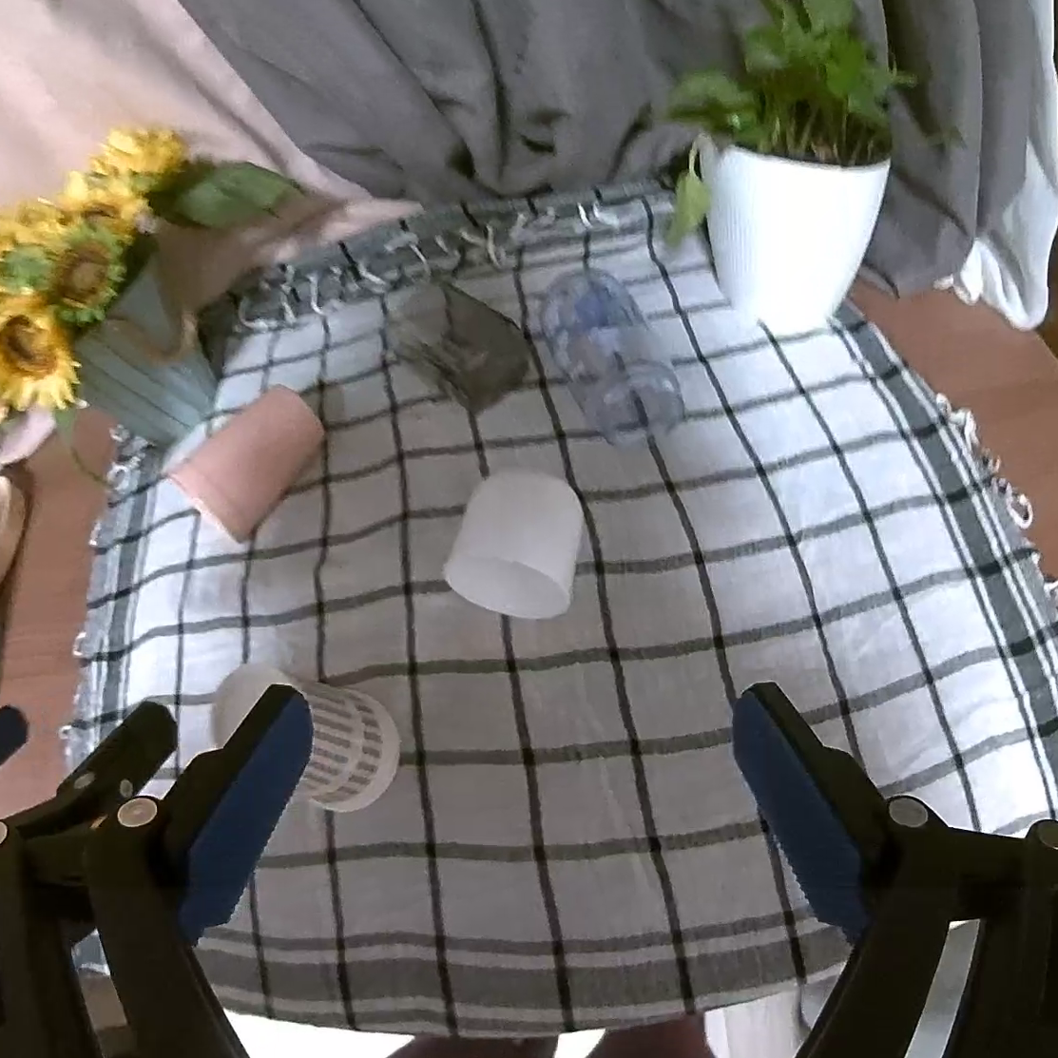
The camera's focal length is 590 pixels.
With y measured downward from the top of the image, whose center has the higher y number, the frosted white cup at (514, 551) or the white planter?
the frosted white cup
Which direction, right or left, is a sideways-moving arm going if it passes over the frosted white cup before the white planter?
right
If the image is given a quarter turn counterclockwise, would the white planter end up below or above the frosted white cup?
above
With a gradient filter shading the lower part of the frame, which of the frosted white cup or the white planter receives heavier shading?
the frosted white cup
